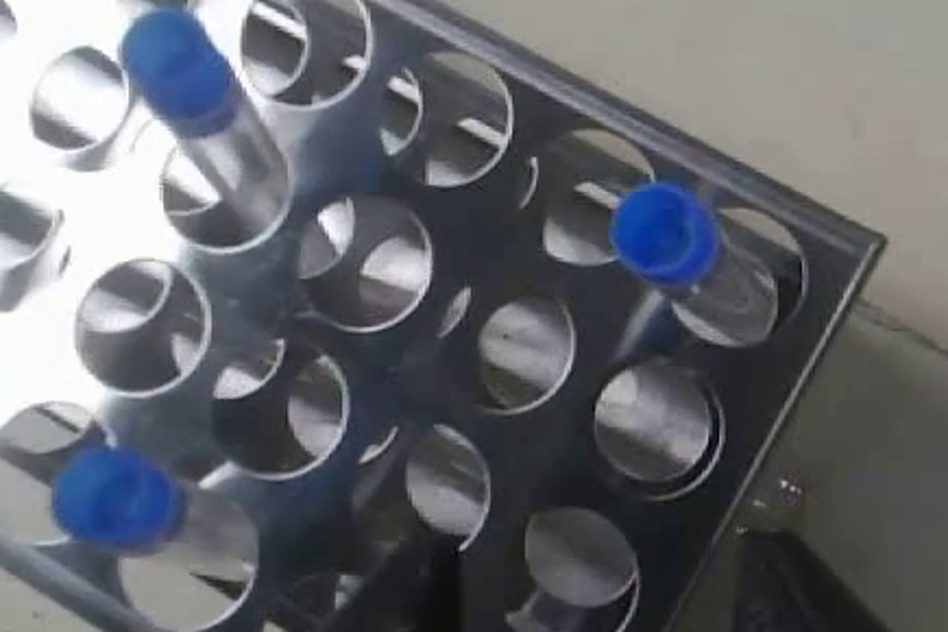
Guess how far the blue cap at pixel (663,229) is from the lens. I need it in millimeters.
132 mm

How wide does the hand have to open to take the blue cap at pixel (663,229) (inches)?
0.5 in

